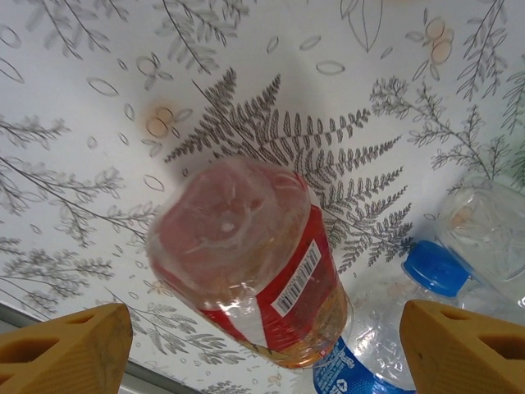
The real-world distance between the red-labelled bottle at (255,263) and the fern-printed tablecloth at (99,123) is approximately 8.8 cm.
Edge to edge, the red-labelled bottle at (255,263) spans 5.2 cm.
